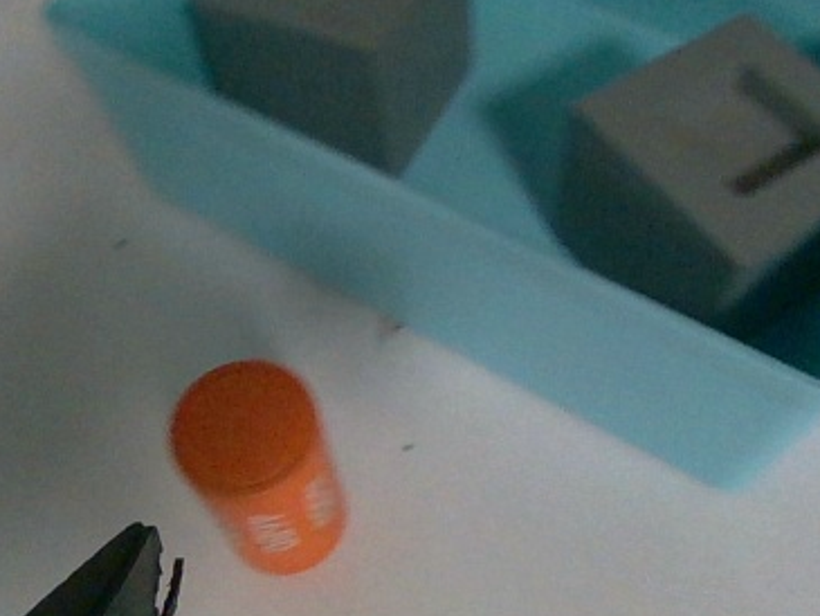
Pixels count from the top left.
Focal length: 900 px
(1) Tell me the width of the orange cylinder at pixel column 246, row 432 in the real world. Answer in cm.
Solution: About 4.0 centimeters
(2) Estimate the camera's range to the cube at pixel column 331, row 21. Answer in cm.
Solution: About 36.1 centimeters
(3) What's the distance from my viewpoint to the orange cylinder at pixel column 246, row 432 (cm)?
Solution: About 27.0 centimeters
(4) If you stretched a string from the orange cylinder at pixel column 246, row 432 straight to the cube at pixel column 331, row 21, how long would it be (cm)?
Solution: About 18.1 centimeters
